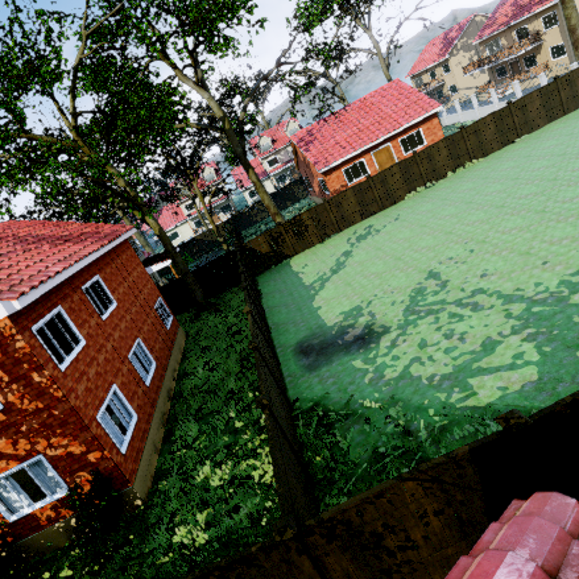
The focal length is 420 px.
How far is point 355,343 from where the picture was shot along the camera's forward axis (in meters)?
14.7

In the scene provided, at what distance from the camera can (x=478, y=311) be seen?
1316cm

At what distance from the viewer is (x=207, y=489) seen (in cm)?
1111

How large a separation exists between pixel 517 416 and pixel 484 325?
7.15m

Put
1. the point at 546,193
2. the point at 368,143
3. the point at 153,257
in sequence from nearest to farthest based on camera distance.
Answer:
the point at 546,193
the point at 368,143
the point at 153,257

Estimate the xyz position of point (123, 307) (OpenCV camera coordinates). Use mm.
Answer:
(-6909, 770, 16915)

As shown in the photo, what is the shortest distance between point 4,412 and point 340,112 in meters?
35.1

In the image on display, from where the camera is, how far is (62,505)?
11242 millimetres

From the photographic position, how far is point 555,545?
8.96 ft

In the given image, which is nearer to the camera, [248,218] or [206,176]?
[248,218]

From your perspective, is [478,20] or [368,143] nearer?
[368,143]

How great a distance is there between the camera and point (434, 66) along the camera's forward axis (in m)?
65.5

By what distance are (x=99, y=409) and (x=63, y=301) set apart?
359cm

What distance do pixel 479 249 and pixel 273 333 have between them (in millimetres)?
8880

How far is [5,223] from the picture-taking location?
65.0 ft

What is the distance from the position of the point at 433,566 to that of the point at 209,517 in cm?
571

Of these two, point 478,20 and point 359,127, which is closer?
point 359,127

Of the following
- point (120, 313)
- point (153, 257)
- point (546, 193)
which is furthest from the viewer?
point (153, 257)

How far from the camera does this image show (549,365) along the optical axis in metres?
9.99

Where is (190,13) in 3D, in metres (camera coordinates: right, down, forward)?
(-6.38, -17.51, 26.54)

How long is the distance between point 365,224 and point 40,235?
18.7 metres

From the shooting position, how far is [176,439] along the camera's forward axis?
14133 mm

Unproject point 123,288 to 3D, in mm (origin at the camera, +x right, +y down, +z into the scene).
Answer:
(-7349, -51, 17999)
